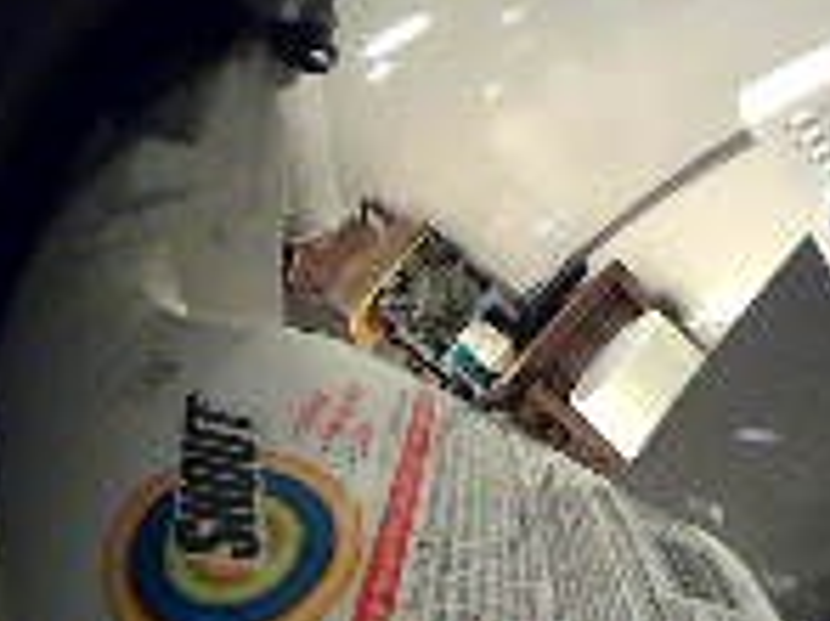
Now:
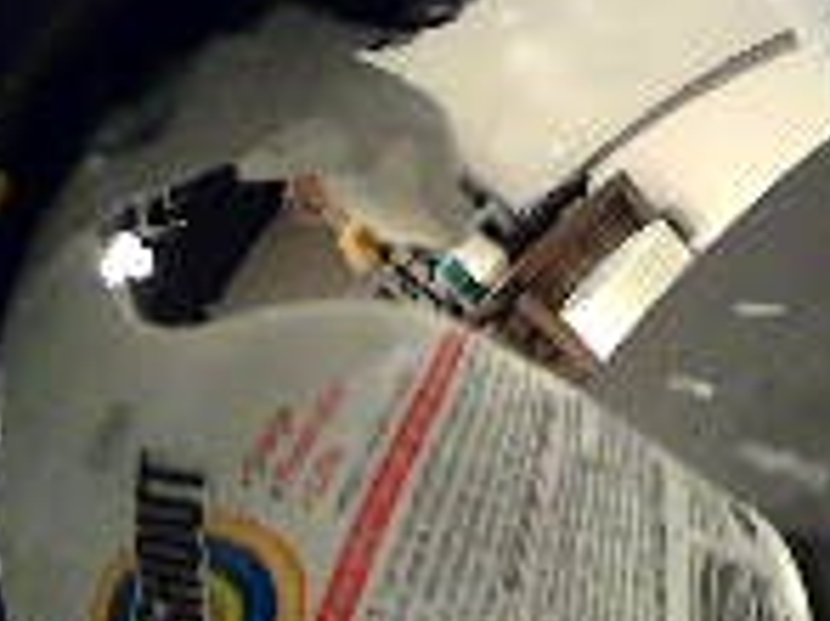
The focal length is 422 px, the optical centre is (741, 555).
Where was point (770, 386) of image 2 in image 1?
[771, 505]
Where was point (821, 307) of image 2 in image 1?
[808, 430]
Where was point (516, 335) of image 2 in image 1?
[528, 423]
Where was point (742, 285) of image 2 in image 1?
[740, 401]
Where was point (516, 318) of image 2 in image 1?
[528, 406]
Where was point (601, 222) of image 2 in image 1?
[601, 309]
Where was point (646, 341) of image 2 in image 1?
[661, 452]
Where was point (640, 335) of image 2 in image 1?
[655, 445]
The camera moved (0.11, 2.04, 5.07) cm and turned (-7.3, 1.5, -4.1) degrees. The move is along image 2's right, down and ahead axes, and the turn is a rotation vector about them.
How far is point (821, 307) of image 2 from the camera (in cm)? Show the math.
In image 1: (808, 430)
Lens distortion: too large to triangulate
Depth ≈ 20.2 cm
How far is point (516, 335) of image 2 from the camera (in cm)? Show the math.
In image 1: (528, 423)
Lens distortion: too large to triangulate
Depth ≈ 85.2 cm
